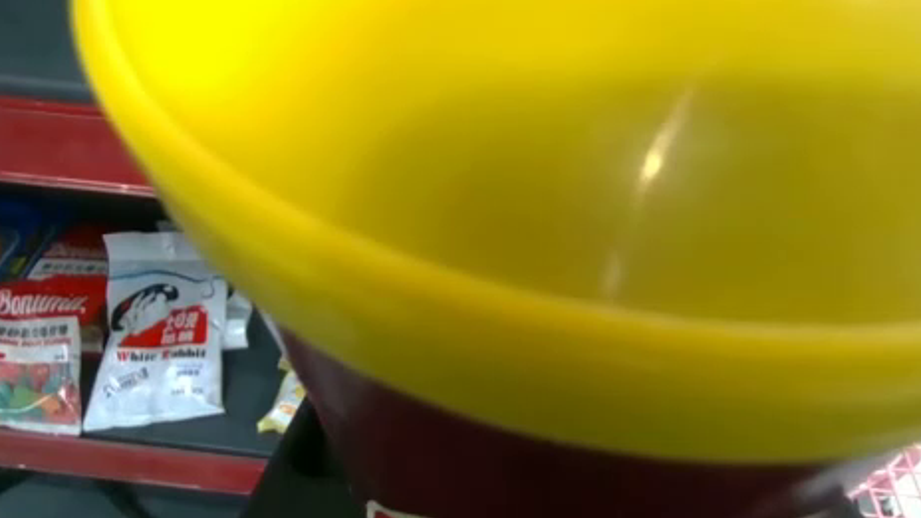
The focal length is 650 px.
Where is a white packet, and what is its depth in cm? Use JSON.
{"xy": [159, 378], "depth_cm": 65.9}
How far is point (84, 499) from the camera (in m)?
1.01
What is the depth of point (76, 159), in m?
0.31
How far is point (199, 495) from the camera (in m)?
1.01
